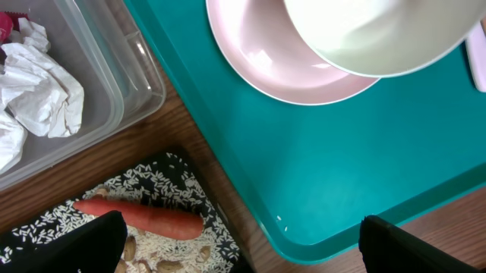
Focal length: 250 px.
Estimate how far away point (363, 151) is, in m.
0.261
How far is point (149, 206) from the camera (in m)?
0.258
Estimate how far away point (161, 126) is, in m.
0.250
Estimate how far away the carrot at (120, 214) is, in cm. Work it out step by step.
True size ≈ 13.0 cm
Edge pixels: (74, 206), (202, 229)
Size in the image = √((202 - 74)² + (229 - 206)²) = 130 px
Distance = focal length × true size / size in the image = 250 × 13.0 / 130 = 25.0 cm
